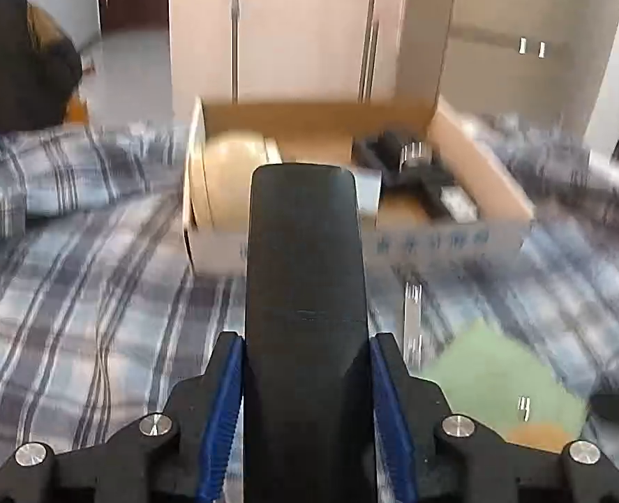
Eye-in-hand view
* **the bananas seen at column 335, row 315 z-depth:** Not in the image
